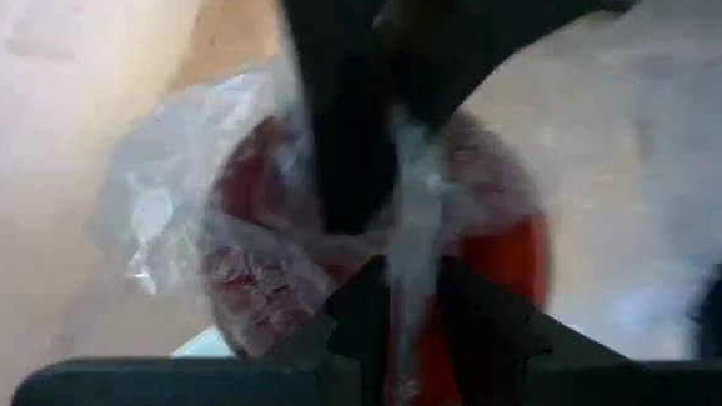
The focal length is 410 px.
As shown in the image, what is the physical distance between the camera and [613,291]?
0.224 meters

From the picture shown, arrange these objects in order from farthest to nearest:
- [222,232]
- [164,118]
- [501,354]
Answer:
[164,118], [222,232], [501,354]

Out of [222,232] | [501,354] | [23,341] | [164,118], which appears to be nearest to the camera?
[501,354]

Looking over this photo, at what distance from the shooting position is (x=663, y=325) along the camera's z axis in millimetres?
219

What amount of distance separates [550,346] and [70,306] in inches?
8.11

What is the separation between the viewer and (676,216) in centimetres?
24.7

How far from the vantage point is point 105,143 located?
219mm

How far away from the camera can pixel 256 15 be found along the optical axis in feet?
0.862

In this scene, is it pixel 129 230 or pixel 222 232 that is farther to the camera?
pixel 129 230

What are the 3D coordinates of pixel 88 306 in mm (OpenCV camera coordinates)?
(-124, 47, 188)

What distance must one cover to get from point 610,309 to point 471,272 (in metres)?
0.176

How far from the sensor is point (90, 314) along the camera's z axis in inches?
7.35

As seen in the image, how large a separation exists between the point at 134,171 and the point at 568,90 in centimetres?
27.7

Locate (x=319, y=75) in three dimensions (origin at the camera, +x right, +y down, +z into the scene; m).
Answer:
(-0.009, -0.028, 0.090)

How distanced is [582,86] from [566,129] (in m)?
0.040

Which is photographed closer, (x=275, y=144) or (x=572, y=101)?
(x=275, y=144)

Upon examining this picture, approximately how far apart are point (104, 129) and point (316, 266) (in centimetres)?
17.1

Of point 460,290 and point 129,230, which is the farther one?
point 129,230

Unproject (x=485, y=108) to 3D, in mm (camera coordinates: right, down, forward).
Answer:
(81, -62, 261)

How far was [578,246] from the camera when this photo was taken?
0.232 metres

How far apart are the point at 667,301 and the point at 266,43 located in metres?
0.285

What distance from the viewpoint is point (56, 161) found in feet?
0.693

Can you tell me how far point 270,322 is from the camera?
11.8 cm
